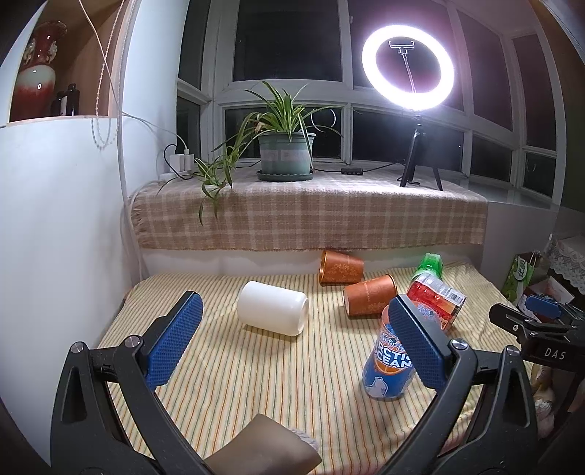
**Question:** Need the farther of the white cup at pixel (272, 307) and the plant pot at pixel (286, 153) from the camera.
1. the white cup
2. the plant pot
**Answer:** 2

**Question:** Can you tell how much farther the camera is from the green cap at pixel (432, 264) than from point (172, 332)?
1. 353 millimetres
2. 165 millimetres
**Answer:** 1

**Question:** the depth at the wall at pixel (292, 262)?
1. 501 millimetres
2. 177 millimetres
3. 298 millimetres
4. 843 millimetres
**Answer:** 1

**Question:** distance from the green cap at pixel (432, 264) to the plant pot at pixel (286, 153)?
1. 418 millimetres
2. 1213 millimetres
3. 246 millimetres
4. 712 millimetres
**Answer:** 1

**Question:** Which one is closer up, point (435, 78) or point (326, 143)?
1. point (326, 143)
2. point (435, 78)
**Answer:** 2

